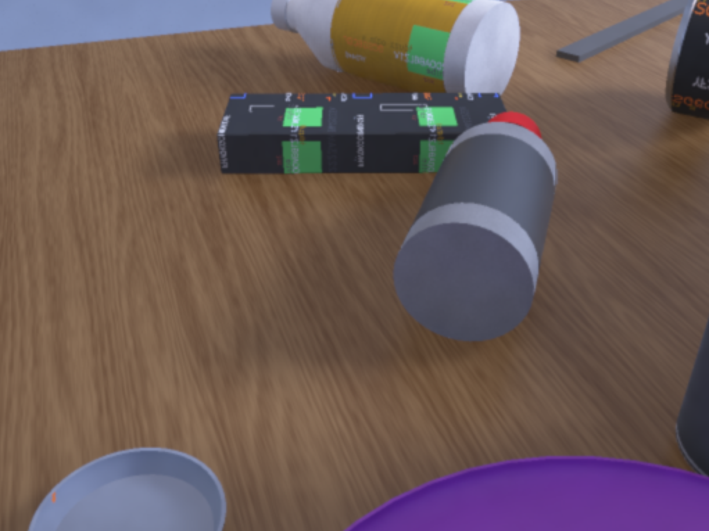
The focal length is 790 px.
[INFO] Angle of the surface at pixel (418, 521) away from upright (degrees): 64
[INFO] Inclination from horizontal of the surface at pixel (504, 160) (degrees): 11
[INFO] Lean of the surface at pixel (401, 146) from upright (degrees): 0
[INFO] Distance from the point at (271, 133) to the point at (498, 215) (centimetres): 17
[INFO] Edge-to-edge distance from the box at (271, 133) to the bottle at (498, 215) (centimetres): 1
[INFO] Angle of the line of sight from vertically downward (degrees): 56
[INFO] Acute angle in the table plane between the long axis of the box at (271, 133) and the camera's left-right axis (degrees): 0
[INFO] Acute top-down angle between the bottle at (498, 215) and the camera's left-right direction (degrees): 73
